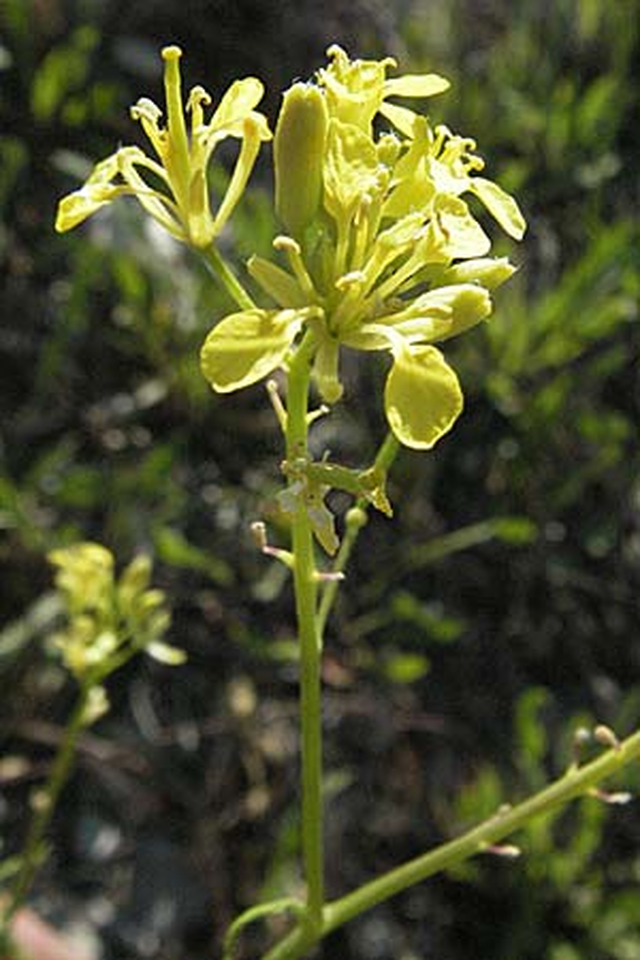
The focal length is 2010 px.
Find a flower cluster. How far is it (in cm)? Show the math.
Location: (333, 227)
Endpoints: (146, 99), (474, 325)
Size in pixels = √((474 - 146)² + (325 - 99)²) = 398 px
Actual size ≈ 2.5 cm
Depth = focal length · actual size / size in pixels = 2010 · 2.5 / 398 = 12.6 cm
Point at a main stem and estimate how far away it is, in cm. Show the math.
Location: (308, 645)
Endpoints: (304, 342), (316, 931)
Size in pixels = √((316 - 304)² + (931 - 342)²) = 589 px
Actual size ≈ 3.9 cm
Depth = focal length · actual size / size in pixels = 2010 · 3.9 / 589 = 13.3 cm
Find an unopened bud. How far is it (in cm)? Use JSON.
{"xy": [299, 156], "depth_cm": 12.3}
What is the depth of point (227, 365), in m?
0.117
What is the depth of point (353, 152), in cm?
12.5
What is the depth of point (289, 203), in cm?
12.5
